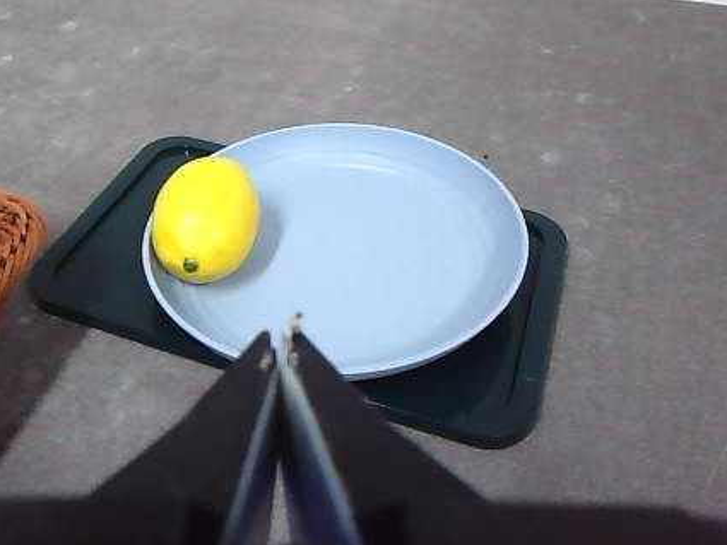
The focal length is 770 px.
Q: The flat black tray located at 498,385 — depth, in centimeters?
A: It's roughly 35.5 centimeters from the lens.
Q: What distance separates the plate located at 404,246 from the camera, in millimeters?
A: It's 420 millimeters away.
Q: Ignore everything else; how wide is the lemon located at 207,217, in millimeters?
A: The lemon located at 207,217: about 54 millimeters.
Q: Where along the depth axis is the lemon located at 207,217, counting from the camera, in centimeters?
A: Looks like 37.7 centimeters.
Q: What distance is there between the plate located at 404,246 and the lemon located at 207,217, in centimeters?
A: It comes to 11.3 centimeters.
